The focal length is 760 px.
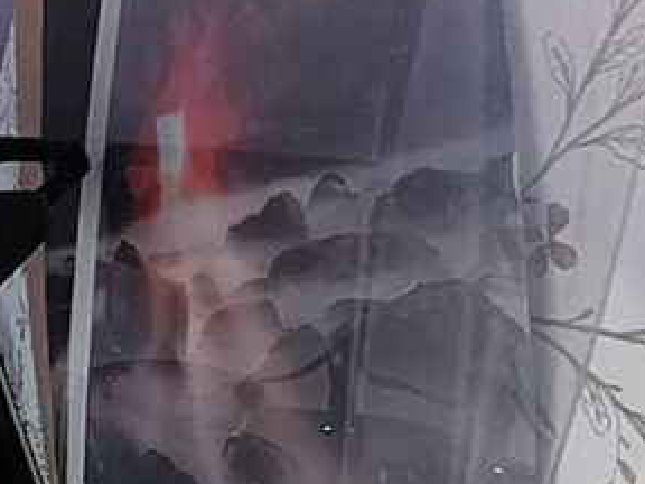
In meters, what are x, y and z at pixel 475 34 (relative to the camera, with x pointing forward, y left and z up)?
(0.154, -0.032, 0.043)

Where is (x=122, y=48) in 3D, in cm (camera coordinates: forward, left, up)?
(30.1, 8.2, 8.0)

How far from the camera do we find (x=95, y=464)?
0.324 m

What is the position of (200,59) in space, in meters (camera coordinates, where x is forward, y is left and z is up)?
(0.247, 0.040, 0.061)

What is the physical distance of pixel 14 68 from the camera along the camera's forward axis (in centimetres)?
44.5

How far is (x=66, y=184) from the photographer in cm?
31.9

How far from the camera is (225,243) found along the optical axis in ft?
0.765

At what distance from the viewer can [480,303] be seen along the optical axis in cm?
15.3

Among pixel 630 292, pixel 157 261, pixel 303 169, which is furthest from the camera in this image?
pixel 157 261

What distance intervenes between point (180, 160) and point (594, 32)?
0.524ft

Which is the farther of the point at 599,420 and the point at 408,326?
the point at 408,326

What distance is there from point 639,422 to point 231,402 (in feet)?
0.445

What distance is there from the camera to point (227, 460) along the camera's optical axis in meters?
0.232

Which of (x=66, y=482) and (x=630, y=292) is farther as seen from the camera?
(x=66, y=482)

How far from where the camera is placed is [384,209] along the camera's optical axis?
17.7 centimetres

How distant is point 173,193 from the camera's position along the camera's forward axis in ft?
0.856

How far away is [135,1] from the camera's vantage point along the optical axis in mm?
292

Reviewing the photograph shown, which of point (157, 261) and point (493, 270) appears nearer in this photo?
point (493, 270)

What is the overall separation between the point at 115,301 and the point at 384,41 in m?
0.176

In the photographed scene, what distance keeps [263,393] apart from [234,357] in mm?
18

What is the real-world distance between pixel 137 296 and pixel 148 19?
0.349 feet

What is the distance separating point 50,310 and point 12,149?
0.098m

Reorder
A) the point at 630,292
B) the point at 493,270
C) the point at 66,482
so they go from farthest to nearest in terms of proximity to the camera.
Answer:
the point at 66,482 > the point at 493,270 > the point at 630,292
